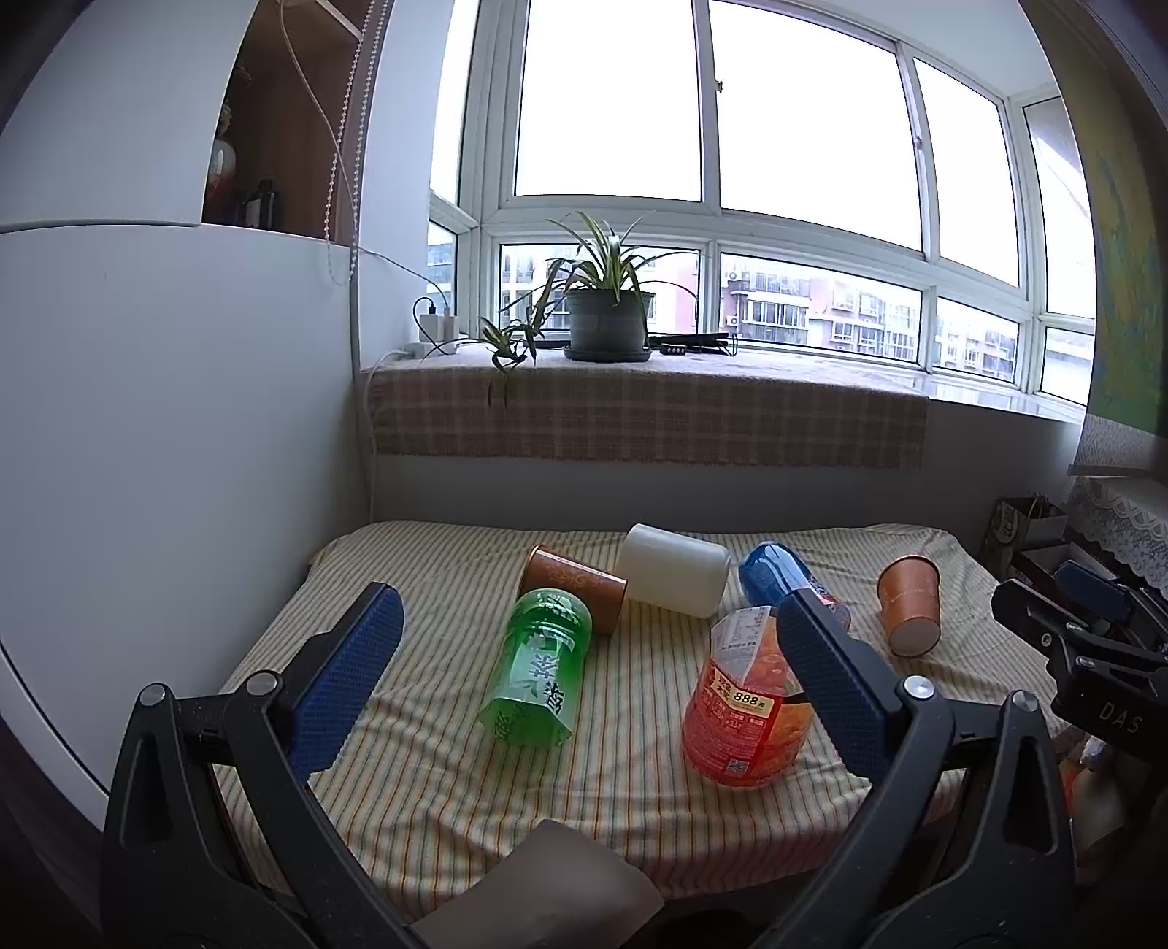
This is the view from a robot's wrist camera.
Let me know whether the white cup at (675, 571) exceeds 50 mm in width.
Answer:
yes
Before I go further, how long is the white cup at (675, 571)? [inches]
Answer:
roughly 3.9 in
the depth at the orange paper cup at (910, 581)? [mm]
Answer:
roughly 324 mm
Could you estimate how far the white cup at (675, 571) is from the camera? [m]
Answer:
roughly 0.374 m
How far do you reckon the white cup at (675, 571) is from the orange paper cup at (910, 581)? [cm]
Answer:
roughly 22.7 cm
